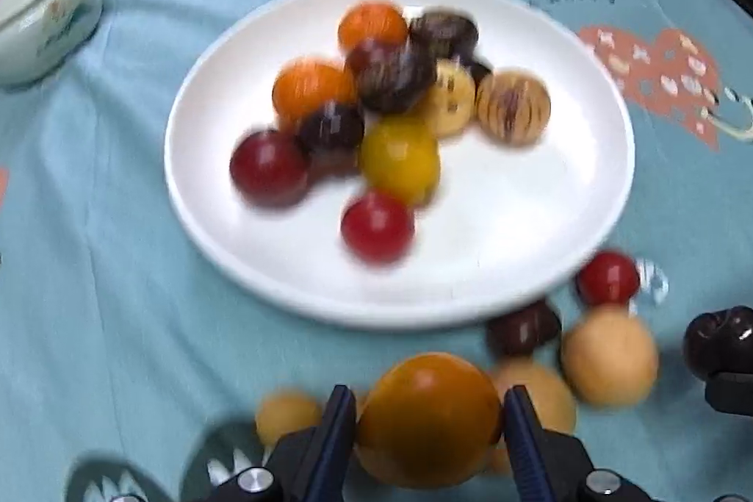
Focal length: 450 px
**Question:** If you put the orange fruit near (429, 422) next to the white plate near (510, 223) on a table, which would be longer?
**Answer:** white plate

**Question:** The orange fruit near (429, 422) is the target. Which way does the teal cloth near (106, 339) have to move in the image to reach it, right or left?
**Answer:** right

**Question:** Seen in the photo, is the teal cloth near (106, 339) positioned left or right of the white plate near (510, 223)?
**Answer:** left

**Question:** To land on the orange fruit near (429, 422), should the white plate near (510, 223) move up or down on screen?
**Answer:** down

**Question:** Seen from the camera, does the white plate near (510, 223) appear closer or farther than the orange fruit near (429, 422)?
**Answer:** farther

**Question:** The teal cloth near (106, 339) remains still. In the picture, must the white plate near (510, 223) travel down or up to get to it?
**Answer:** down

